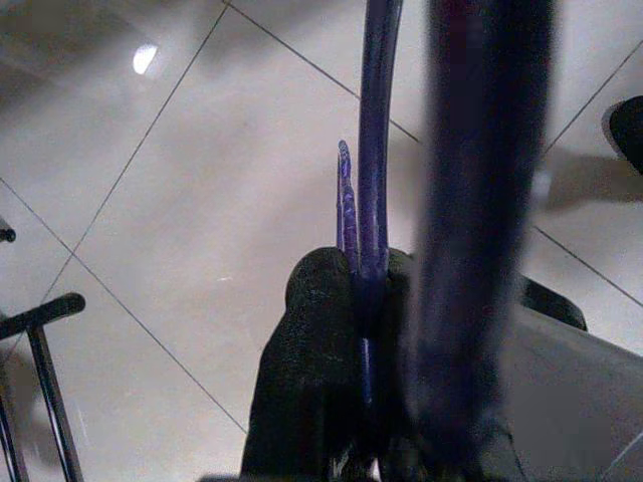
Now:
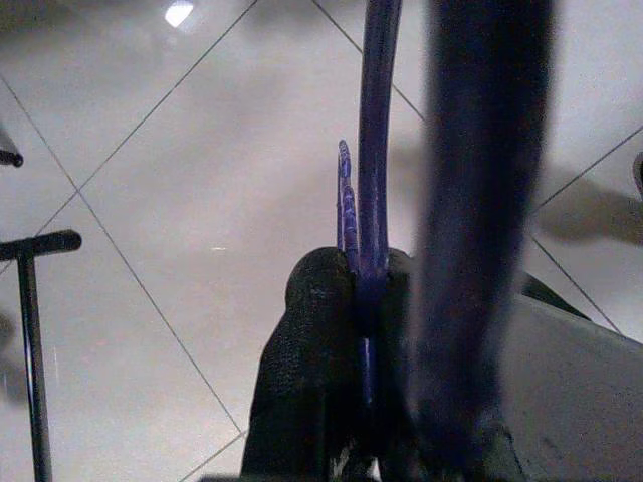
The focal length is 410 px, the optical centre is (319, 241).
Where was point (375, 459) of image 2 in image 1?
on the gripper
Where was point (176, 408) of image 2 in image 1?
[206, 448]
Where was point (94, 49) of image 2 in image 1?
[64, 113]
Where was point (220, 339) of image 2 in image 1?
[237, 372]
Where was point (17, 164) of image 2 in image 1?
[10, 239]
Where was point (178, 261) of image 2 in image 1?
[182, 303]
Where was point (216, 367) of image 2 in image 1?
[238, 399]
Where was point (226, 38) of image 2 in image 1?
[188, 78]
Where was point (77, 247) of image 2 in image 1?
[82, 308]
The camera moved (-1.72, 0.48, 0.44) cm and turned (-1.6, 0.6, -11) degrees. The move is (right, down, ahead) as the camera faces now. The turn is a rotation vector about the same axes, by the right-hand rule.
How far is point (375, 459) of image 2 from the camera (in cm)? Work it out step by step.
Same point in image 1: it moves with the camera, so can't triangulate
Depth by eye ≈ 6.5 cm
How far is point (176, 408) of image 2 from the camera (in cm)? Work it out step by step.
Same point in image 1: (206, 448)
Lens distortion: small
Corrected for the turn = (206, 448) rotated by (1.6, -0.6, 11) degrees = (167, 409)
Disparity in x = 167 - 176 = -9 px, too small to triangulate
Depth by eye ≈ 74.1 cm
